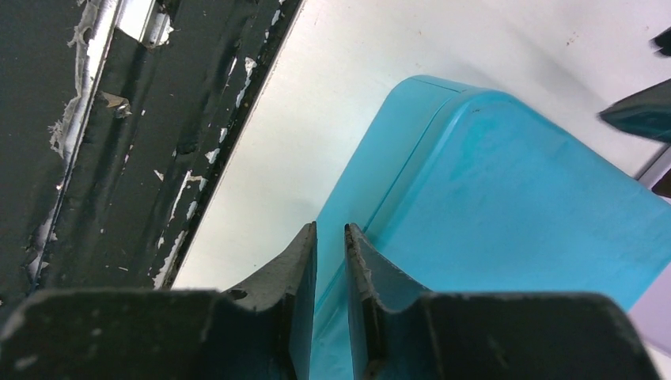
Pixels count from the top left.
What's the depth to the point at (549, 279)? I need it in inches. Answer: 7.0 in
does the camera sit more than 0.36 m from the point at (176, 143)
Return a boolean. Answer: false
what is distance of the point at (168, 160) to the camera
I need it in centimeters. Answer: 17.3 cm
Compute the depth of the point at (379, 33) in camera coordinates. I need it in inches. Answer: 6.8 in
